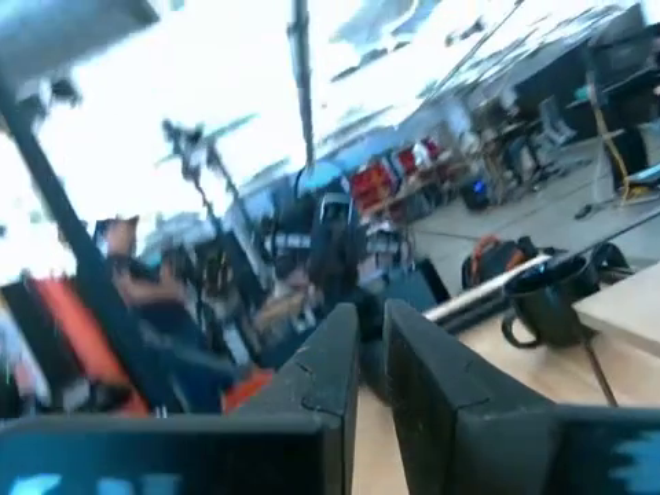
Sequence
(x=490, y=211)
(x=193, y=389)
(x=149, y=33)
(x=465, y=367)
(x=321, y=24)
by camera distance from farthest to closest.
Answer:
(x=490, y=211) > (x=321, y=24) > (x=149, y=33) > (x=193, y=389) > (x=465, y=367)

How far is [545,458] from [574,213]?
431.4 cm

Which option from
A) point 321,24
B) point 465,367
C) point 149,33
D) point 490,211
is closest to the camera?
point 465,367

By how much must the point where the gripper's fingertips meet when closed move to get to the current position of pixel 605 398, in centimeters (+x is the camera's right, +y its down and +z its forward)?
(25.6, 12.7, 32.1)

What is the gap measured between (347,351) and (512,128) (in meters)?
4.723

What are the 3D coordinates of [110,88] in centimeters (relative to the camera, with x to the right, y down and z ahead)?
(-163.4, -118.3, 330.3)

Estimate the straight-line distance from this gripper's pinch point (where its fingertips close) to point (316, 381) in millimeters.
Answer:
44

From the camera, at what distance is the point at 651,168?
3.493m

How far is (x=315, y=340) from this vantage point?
0.274 ft

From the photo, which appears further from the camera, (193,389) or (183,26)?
(183,26)

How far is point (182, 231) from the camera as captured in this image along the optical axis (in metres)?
3.235

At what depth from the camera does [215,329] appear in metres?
2.390

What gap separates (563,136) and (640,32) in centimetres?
99.2

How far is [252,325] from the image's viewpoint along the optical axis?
236.0cm

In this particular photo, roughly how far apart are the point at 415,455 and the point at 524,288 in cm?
56.7

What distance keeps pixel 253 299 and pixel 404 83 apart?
259.6 centimetres

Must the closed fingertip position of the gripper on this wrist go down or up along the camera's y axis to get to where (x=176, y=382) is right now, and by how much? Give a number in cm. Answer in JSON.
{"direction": "down", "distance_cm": 22.0}

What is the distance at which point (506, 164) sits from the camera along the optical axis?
4.389m

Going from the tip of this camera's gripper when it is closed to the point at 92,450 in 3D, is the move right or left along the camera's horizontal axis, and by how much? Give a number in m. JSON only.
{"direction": "left", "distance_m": 0.029}

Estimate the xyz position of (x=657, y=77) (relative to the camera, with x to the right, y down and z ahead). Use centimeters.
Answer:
(245.4, -127.1, 333.2)

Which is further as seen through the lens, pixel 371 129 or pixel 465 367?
pixel 371 129

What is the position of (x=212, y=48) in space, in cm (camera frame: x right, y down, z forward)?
(-91.0, -153.7, 344.2)

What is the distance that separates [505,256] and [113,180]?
9.207 ft

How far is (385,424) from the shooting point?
60.2 cm

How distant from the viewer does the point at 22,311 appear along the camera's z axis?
8.154 ft

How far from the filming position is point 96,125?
10.828ft

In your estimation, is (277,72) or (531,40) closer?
(277,72)
